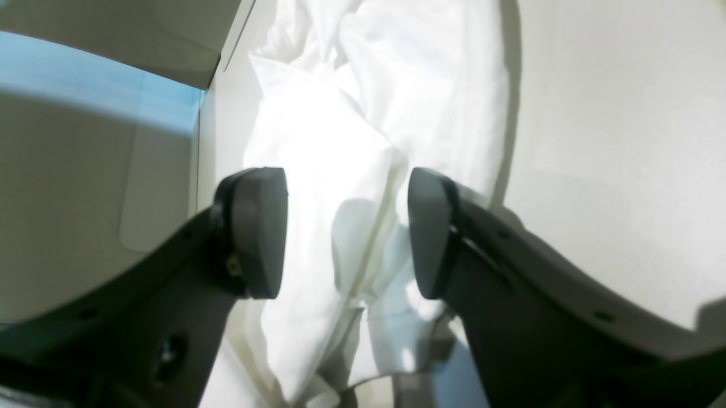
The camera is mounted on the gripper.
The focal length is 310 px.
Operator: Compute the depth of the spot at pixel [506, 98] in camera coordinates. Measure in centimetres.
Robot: approx. 11.7 centimetres
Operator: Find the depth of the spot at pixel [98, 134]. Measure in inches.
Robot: approx. 18.7 inches
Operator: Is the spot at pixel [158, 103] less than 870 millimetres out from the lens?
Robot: yes
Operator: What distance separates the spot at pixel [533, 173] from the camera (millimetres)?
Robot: approx. 113 millimetres
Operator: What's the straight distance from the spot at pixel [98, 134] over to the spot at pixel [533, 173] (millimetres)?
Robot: approx. 600 millimetres
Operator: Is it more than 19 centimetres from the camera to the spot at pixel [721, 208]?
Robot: no
